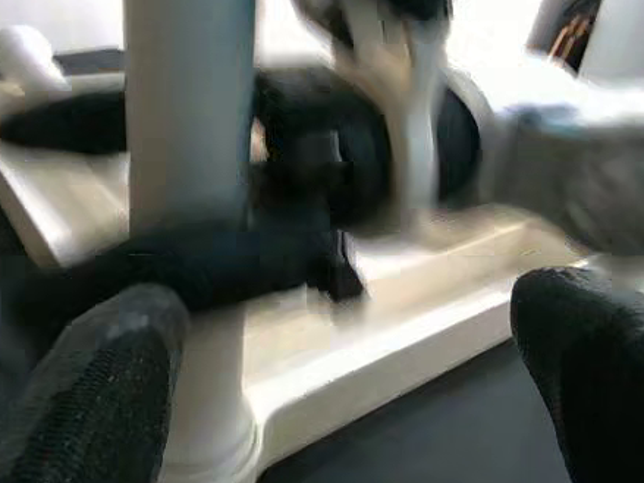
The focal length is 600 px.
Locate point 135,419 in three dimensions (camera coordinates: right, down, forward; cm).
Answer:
(-2.4, 2.2, 7.4)

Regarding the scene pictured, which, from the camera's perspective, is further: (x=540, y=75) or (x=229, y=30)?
(x=540, y=75)

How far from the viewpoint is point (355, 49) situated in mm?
174

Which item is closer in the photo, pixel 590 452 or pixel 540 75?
pixel 590 452

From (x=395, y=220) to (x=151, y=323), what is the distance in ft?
0.379

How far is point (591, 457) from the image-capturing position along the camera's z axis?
77 millimetres

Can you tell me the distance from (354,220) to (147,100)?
0.236ft

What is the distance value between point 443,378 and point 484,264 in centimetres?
10.5

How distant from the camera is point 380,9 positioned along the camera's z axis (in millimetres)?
161

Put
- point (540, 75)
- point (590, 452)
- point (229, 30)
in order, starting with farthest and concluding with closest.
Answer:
point (540, 75)
point (229, 30)
point (590, 452)

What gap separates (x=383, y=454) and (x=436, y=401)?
0.048 meters

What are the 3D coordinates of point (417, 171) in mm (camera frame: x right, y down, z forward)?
(29, -22, 181)

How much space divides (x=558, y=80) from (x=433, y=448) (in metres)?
0.172

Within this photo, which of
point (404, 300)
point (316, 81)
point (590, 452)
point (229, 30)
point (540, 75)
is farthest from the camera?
point (404, 300)

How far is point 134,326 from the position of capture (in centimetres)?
8.1

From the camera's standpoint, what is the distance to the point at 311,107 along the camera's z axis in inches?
6.95

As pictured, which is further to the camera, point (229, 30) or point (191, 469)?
point (191, 469)

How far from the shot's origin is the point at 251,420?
220 mm

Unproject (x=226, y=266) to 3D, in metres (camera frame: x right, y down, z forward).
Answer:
(-0.025, 0.006, 0.155)

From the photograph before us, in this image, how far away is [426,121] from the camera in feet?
0.582

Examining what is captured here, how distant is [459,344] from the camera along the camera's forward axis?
1.023 ft

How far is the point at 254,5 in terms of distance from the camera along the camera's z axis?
0.152m

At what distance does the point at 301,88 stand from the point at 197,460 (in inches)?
5.12
